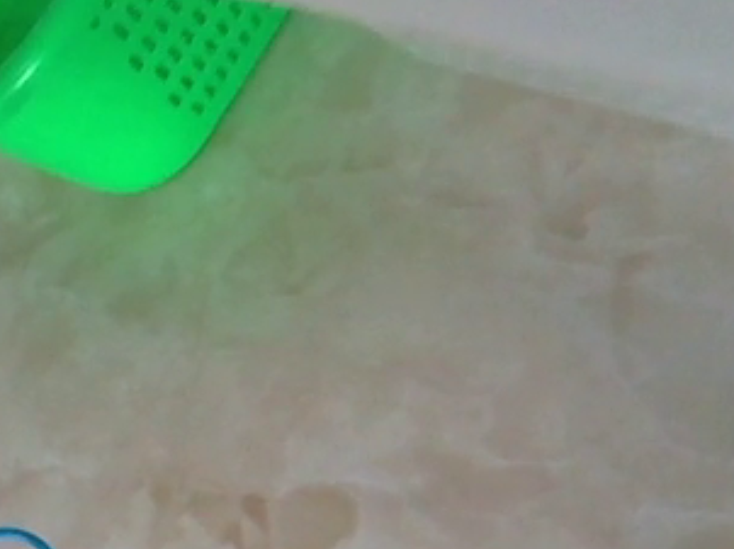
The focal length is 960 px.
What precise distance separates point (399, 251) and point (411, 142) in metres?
0.038

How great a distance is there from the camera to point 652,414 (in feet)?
0.756

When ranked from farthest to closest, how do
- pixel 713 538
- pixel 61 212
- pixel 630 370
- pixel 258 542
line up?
pixel 61 212 → pixel 258 542 → pixel 630 370 → pixel 713 538

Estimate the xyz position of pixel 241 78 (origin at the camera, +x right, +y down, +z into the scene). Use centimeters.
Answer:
(-4.5, -6.9, 34.3)

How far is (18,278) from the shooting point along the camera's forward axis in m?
0.376

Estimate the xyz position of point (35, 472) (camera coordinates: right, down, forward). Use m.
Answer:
(-0.117, 0.070, 0.322)

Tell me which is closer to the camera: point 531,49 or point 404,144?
point 531,49

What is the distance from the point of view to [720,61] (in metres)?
0.142

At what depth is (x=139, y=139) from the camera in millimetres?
321

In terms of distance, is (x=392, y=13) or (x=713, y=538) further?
(x=713, y=538)

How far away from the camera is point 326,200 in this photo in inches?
12.23

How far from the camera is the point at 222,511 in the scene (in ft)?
0.907

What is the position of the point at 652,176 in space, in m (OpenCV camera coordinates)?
(0.071, -0.024, 0.258)

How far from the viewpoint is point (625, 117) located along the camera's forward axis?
26.9 cm

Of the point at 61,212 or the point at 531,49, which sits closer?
the point at 531,49

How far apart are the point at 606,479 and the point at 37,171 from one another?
27.9 cm

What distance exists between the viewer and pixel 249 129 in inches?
13.52

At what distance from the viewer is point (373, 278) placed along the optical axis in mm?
287

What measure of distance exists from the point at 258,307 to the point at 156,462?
0.195ft

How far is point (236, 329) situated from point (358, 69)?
97 millimetres

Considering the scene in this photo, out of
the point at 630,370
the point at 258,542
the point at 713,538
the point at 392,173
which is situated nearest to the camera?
the point at 713,538

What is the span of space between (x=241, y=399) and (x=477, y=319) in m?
0.077

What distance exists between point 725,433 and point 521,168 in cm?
9.3
